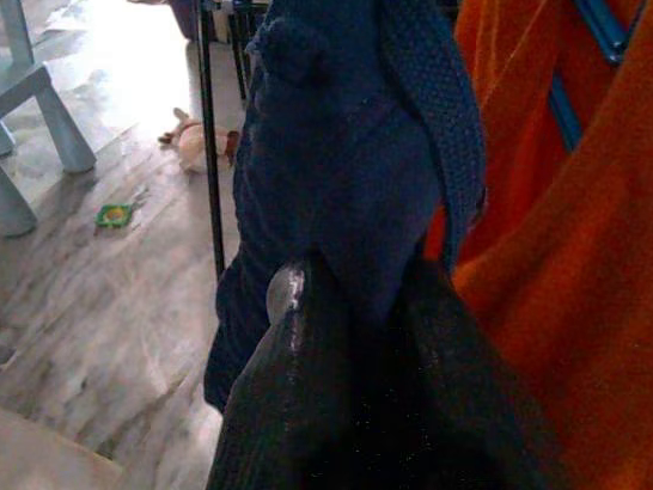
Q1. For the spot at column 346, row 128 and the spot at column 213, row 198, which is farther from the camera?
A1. spot at column 213, row 198

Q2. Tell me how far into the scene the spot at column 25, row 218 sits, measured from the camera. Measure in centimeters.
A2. 105.5

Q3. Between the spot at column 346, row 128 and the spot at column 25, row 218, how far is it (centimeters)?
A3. 117.7

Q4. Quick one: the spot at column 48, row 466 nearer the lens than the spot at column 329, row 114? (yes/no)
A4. no

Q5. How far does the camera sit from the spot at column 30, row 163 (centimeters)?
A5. 123.9

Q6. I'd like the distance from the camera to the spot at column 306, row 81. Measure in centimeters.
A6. 8.6

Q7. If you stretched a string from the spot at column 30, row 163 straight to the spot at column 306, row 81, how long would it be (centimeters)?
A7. 139.0

